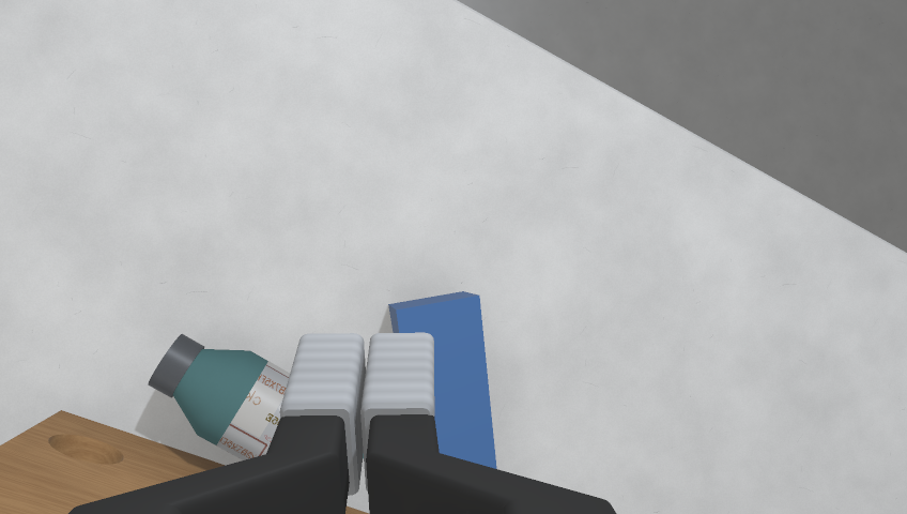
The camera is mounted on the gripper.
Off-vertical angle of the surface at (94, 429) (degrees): 0°
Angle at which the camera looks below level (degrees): 80°
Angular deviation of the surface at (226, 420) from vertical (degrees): 75°
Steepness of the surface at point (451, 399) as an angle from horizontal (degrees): 17°
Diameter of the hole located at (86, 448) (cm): 3.4cm
